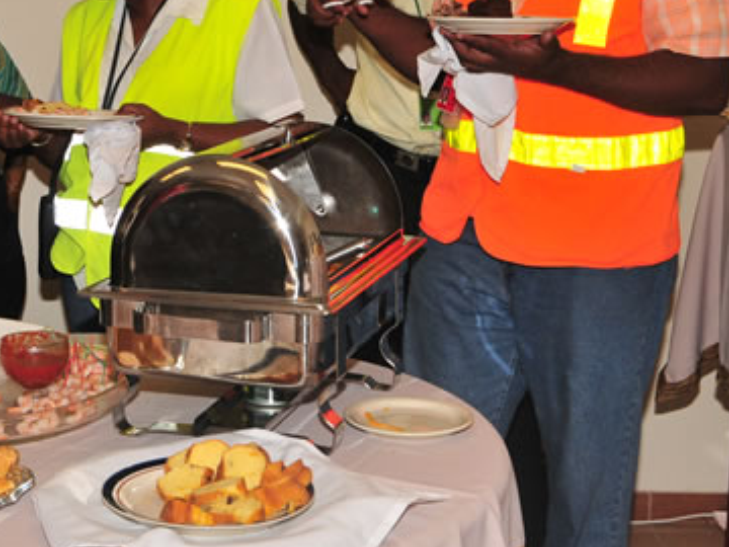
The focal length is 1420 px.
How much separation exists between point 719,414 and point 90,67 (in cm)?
230

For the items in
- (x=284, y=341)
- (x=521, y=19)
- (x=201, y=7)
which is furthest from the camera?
(x=201, y=7)

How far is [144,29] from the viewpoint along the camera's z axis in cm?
331

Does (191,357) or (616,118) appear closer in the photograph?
(191,357)

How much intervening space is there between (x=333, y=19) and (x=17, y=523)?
4.06 feet

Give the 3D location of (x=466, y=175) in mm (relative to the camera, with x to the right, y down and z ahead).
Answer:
(199, -192, 2774)

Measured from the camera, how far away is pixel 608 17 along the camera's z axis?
2595 millimetres

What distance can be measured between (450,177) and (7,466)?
123 centimetres

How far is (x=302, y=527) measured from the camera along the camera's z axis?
1718 millimetres

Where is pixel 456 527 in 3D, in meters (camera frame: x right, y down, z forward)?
(0.12, 0.32, 1.83)

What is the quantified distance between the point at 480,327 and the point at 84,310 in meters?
0.97

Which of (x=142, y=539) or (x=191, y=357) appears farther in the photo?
(x=191, y=357)

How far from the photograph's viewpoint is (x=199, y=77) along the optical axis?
325cm

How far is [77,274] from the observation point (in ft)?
10.6

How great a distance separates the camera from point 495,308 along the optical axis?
9.22 feet

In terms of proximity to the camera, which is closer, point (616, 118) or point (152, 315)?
point (152, 315)

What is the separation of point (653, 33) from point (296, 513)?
4.22ft

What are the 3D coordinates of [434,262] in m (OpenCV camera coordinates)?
(0.14, -0.02, 2.85)

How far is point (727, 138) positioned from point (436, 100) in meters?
1.08

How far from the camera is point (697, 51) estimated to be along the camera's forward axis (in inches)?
99.8

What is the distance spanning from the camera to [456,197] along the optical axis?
2.79 metres

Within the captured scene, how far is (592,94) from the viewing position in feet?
8.28

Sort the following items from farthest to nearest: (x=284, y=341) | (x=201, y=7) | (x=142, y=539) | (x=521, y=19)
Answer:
(x=201, y=7)
(x=521, y=19)
(x=284, y=341)
(x=142, y=539)
